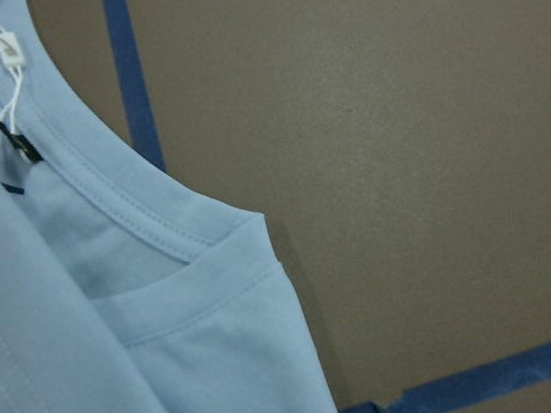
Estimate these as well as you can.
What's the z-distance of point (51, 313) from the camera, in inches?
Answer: About 6.6 in
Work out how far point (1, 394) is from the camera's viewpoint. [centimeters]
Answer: About 16.2 cm
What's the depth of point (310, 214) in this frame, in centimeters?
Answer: About 19.4 cm
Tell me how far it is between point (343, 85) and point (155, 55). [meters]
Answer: About 0.079 m
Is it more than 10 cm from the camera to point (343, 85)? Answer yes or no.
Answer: Yes
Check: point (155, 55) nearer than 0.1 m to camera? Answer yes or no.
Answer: No
